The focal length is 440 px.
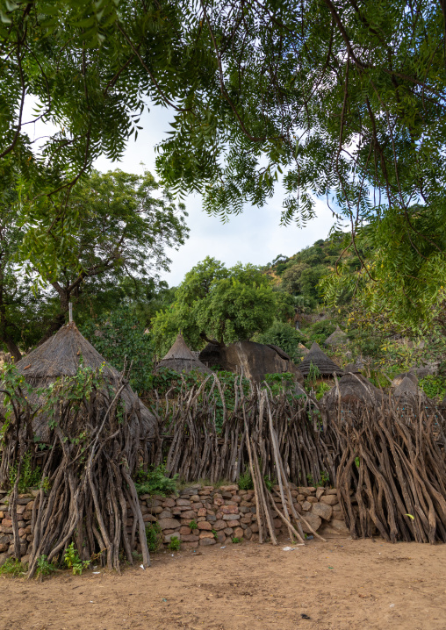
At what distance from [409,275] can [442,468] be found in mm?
4124

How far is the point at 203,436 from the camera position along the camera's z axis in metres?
6.20

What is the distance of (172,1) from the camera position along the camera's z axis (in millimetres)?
2088

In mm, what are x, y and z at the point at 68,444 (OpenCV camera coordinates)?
(-1650, 1379, 4695)

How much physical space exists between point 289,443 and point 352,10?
5014mm

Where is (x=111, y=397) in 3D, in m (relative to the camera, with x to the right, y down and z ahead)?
(-1.32, 0.96, 5.18)

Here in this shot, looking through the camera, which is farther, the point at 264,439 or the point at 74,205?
the point at 264,439

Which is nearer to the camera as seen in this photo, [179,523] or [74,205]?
[74,205]

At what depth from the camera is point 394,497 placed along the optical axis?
5.39 meters

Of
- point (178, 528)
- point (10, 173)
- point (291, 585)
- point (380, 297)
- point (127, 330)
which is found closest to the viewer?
point (10, 173)

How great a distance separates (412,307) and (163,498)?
13.2 feet

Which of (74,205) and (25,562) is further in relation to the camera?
(25,562)

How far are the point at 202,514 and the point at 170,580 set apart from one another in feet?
4.81

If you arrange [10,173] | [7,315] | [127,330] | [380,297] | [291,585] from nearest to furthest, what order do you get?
[10,173] → [380,297] → [291,585] → [127,330] → [7,315]

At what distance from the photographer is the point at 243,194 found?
3309mm

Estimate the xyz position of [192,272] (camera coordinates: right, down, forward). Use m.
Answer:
(-1.27, -1.78, 18.44)

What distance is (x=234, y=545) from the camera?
5.38 metres

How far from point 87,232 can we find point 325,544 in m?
10.6

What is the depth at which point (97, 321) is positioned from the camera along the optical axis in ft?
33.5

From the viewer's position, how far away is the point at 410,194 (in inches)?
109

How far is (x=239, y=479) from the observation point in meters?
5.87

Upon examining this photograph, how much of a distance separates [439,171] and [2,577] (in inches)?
200

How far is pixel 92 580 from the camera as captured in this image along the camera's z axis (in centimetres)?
405
